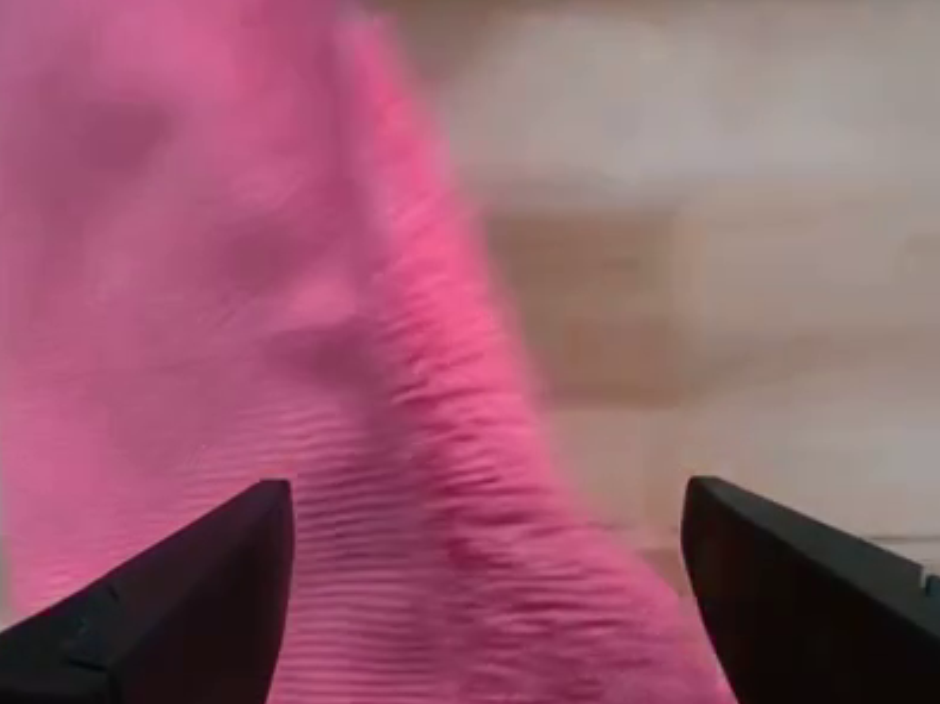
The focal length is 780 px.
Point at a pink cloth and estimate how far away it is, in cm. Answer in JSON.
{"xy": [246, 317], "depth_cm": 14.9}
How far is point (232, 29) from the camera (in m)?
0.148
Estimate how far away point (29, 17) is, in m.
0.151
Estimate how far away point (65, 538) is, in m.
0.153
